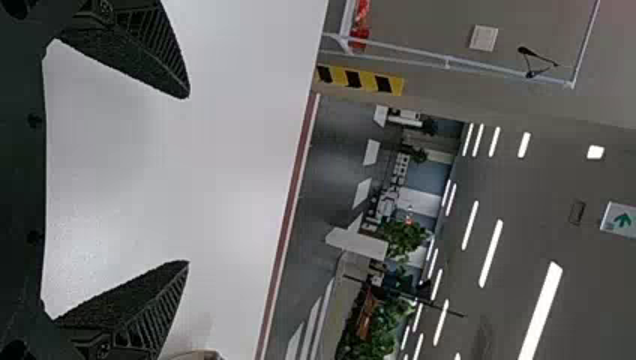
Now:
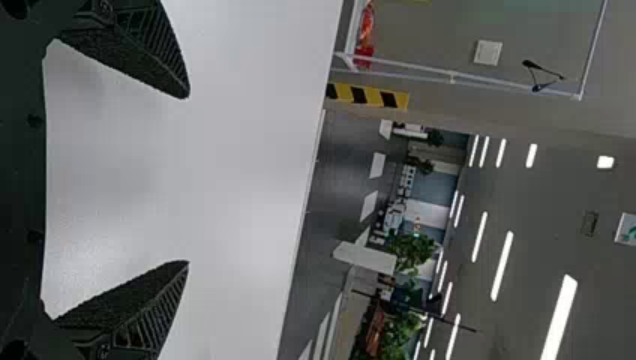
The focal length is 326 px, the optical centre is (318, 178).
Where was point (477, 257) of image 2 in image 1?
[467, 245]
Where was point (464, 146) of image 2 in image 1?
[458, 134]
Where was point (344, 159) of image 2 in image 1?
[338, 145]
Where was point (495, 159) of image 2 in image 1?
[489, 148]
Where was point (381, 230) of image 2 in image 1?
[374, 217]
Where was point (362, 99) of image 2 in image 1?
[356, 83]
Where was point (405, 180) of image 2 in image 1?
[399, 168]
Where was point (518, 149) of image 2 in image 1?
[511, 138]
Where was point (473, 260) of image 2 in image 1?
[463, 248]
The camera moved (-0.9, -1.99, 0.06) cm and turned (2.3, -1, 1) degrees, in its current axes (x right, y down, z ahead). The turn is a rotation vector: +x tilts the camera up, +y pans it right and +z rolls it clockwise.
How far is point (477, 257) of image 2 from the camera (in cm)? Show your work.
In image 1: (467, 245)
Lens distortion: small
Without the rotation = (467, 245) rotated by (-2.3, 1, -1) degrees = (477, 257)
Shift in x = 477 - 477 = 0 px, too small to triangulate
Depth by eye ≈ 755.6 cm
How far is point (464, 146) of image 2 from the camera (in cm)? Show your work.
In image 1: (458, 134)
Lens distortion: small
Without the rotation = (458, 134) rotated by (-2.3, 1, -1) degrees = (463, 144)
Shift in y = 144 - 146 = -2 px, too small to triangulate
Depth by eye ≈ 1279.8 cm
